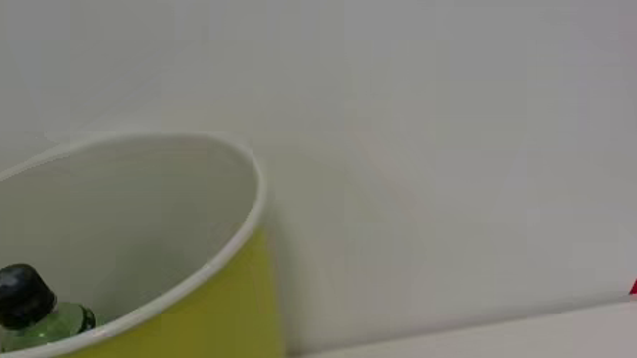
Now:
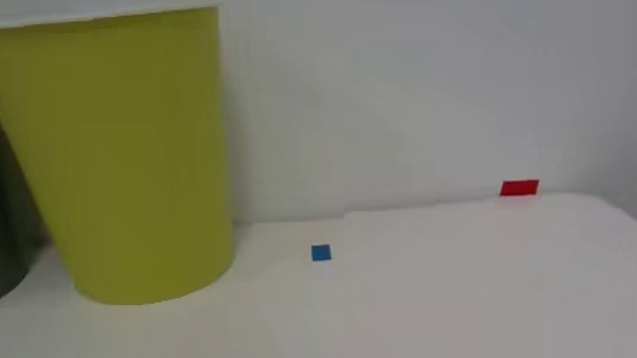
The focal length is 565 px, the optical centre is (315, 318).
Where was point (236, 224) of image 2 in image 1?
[291, 354]
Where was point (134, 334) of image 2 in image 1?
out of view
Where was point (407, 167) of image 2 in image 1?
[512, 276]
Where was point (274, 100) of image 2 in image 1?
[336, 220]
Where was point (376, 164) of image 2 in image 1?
[470, 277]
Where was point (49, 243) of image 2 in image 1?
out of view
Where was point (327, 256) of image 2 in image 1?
out of view
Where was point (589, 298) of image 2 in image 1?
out of view
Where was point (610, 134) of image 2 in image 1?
out of view
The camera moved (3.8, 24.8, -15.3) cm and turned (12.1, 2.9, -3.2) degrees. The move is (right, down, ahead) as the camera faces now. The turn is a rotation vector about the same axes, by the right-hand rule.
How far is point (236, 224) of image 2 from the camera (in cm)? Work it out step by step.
Same point in image 1: (291, 354)
Lens distortion: small
Corrected for the turn = (291, 354) rotated by (-12.1, -2.9, 3.2) degrees = (255, 475)
Disparity in y = 475 - 224 = 251 px
Pixels from centre = 475 - 318 = 157 px
Depth = (focal length × move down - pixels from centre × move ahead) / disparity = (565 × 24.8 - 157 × (-15.3)) / 251 = (14012 - (-2402.1)) / 251 = 16414.1 / 251 = 65.4 cm
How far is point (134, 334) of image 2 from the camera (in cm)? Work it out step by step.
Same point in image 1: out of view, so can't triangulate
Depth ≈ 45.7 cm
